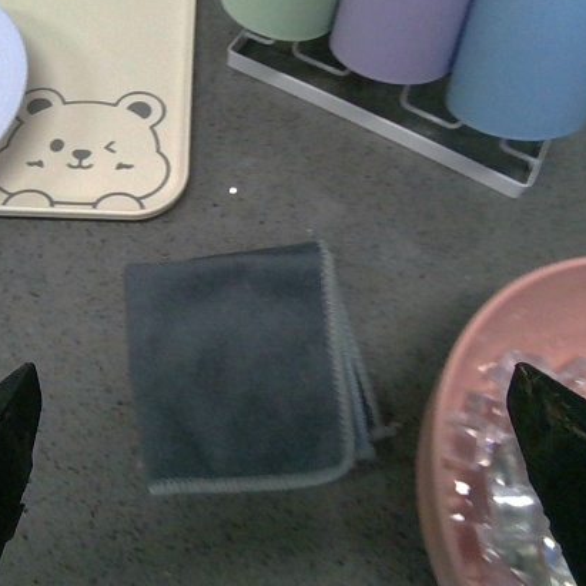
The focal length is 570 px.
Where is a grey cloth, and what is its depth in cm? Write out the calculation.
Pixel: (257, 399)
Edges: (240, 252), (269, 489)
Span in pixels = √((269 − 240)² + (489 − 252)²) = 239 px
Actual span ≈ 12.3 cm
Depth = focal length × actual span / span in pixels = 570 × 12.3 / 239 = 29.3 cm
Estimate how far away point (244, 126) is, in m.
0.394
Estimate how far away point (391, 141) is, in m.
0.392
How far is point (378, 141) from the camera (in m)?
0.392
